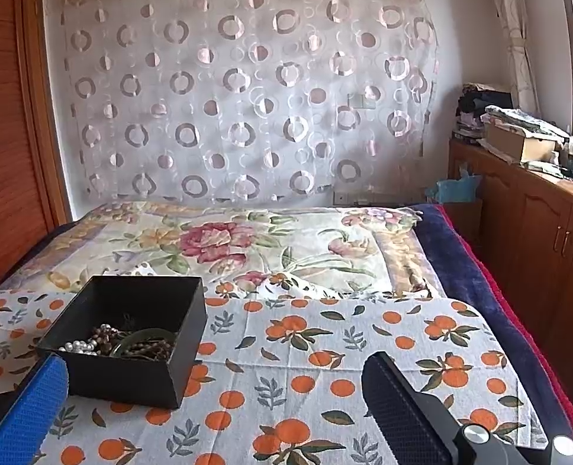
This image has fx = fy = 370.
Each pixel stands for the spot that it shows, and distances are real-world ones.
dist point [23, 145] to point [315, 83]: 1.54 meters
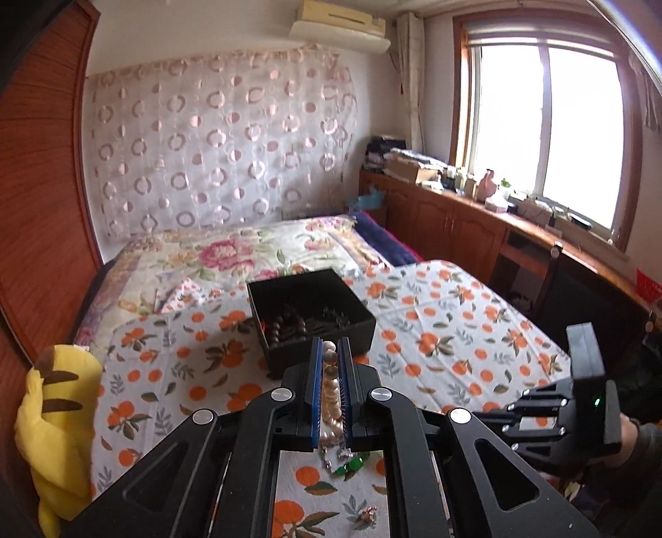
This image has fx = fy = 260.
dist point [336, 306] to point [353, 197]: 2.14 meters
